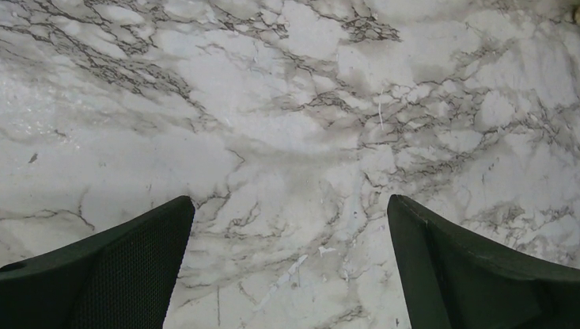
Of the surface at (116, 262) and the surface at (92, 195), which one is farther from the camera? Seen from the camera, of the surface at (92, 195) and the surface at (116, 262) the further one is the surface at (92, 195).
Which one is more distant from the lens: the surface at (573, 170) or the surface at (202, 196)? In terms of distance to the camera, between the surface at (573, 170) and the surface at (202, 196) the larger belongs to the surface at (573, 170).
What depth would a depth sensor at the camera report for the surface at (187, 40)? From the viewpoint of this photo, the surface at (187, 40) is 23.7 centimetres away.
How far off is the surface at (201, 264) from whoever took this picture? Along the camera's viewing axis, the surface at (201, 264) is 25.5 centimetres out.
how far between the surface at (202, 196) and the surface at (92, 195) Between the surface at (202, 196) and the surface at (92, 195), the distance is 6.8 centimetres.
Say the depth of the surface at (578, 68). The surface at (578, 68) lies at roughly 48.6 centimetres from the camera.
